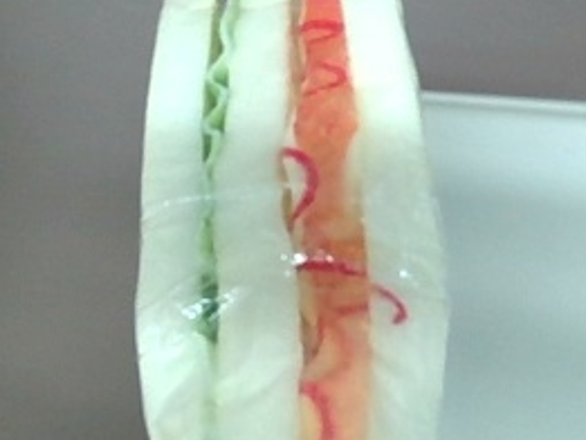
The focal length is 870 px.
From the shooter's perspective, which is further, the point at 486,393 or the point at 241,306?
the point at 486,393

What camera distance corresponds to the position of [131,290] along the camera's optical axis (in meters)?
0.390

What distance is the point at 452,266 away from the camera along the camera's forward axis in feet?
1.226

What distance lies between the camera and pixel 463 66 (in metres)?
0.356

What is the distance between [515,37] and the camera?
0.351 metres

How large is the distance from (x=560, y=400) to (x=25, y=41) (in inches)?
10.92

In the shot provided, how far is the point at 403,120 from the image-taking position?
0.492ft

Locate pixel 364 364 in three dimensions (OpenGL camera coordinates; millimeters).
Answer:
(11, -21, -127)

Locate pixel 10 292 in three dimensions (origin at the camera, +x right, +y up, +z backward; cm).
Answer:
(-12.3, -3.2, -39.4)

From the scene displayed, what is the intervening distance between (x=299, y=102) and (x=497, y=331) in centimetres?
25.0

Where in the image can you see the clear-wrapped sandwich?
(293, 317)

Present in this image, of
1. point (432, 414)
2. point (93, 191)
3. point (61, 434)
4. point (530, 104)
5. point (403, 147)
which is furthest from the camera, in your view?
point (61, 434)

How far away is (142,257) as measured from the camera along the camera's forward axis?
14.1 cm

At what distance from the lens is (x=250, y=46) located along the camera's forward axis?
0.541 ft

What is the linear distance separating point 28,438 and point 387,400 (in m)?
0.323

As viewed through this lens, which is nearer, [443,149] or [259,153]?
[259,153]

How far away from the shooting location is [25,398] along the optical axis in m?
0.405

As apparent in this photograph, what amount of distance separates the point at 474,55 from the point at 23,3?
18.7cm
